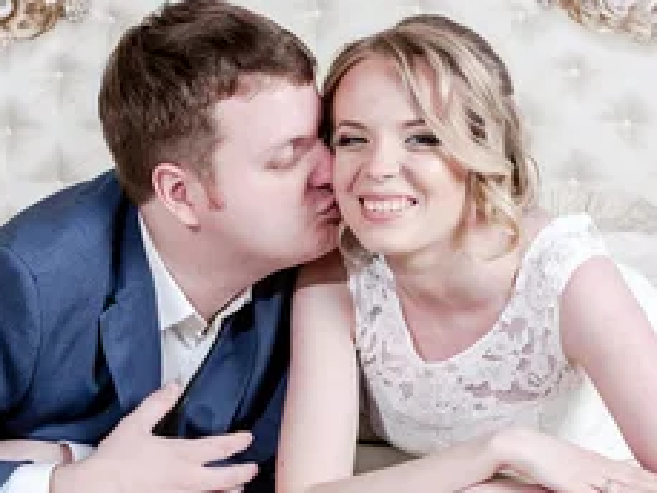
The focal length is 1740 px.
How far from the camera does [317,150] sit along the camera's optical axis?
228cm

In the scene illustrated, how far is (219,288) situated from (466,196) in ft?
1.18

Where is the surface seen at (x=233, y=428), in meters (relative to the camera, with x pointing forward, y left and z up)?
(2.44, 0.13, -0.26)

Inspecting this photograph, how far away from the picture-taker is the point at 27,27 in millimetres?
4230

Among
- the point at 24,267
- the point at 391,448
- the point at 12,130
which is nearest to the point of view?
the point at 24,267

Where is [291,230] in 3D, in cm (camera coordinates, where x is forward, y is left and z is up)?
(228, 5, 2)

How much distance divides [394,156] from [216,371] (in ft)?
1.43

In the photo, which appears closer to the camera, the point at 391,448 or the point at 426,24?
the point at 426,24

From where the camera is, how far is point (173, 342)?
2.38 m

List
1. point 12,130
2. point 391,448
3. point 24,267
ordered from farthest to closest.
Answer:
point 12,130
point 391,448
point 24,267

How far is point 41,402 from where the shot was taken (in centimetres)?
226

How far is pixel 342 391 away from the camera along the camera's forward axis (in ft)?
7.72

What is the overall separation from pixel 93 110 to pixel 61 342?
6.75ft

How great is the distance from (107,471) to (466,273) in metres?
0.59

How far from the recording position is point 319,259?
246 cm

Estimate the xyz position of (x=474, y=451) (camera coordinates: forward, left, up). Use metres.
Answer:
(2.10, -0.18, -0.25)

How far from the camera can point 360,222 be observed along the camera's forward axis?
7.19ft

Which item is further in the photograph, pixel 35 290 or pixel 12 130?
pixel 12 130

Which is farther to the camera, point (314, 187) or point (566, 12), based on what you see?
point (566, 12)

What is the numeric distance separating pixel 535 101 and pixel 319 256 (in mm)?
1934

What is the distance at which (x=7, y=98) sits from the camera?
13.8 feet

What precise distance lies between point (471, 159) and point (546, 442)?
36 centimetres

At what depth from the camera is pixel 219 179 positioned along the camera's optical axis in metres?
2.20
